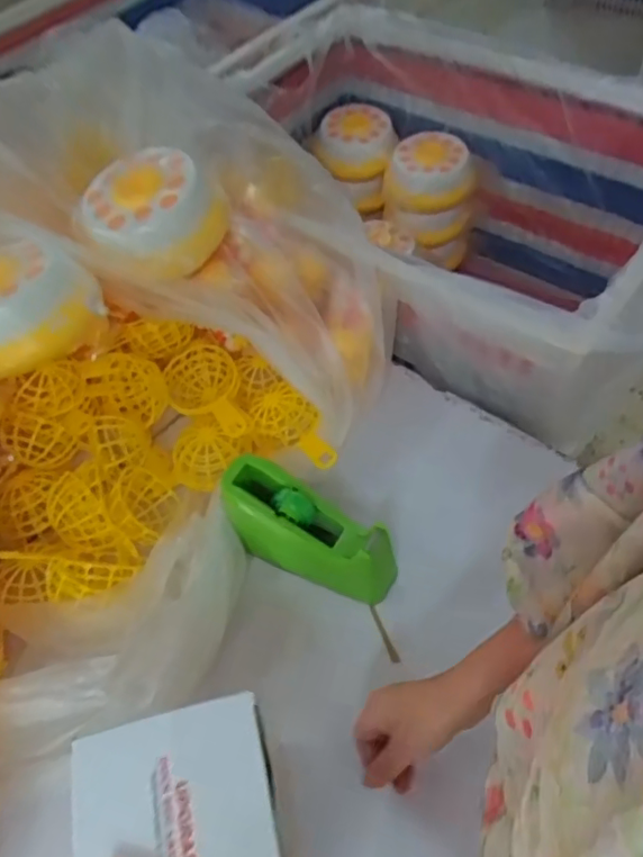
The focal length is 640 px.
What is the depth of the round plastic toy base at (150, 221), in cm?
78.8
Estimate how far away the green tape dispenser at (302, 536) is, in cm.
69.8
